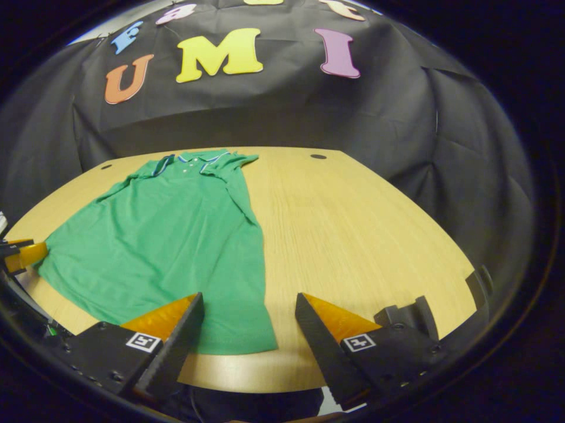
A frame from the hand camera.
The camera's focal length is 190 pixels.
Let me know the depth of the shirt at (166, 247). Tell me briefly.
The shirt at (166, 247) is at a depth of 206 mm.
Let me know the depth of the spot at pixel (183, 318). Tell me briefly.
The spot at pixel (183, 318) is at a depth of 91 mm.
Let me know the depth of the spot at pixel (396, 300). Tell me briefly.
The spot at pixel (396, 300) is at a depth of 160 mm.
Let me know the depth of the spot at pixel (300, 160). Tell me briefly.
The spot at pixel (300, 160) is at a depth of 542 mm.
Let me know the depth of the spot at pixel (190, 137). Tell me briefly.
The spot at pixel (190, 137) is at a depth of 644 mm.
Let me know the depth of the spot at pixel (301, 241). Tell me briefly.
The spot at pixel (301, 241) is at a depth of 240 mm.
